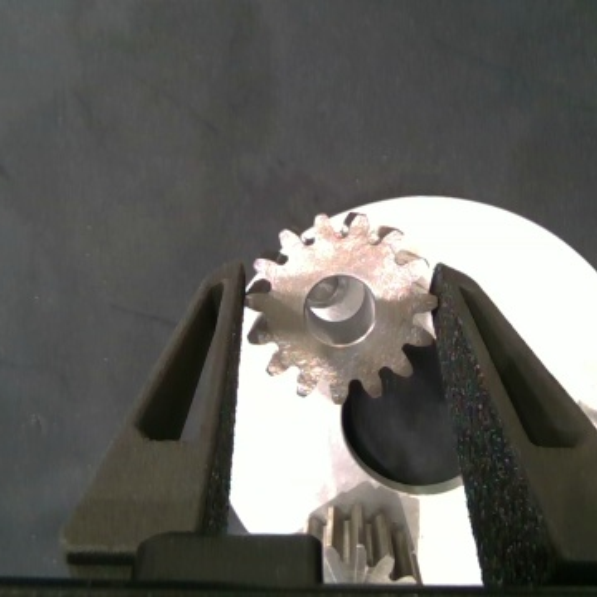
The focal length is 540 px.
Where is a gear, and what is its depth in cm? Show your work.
Location: (352, 274)
Edges: (254, 308), (431, 308)
Span in the image = 431 - 254 = 177 px
Real span: about 3.7 cm
Depth = focal length * real span / span in the image = 540 * 3.7 / 177 = 11.3 cm
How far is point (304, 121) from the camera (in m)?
0.174
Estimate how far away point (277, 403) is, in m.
0.172
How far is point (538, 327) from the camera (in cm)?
16.3
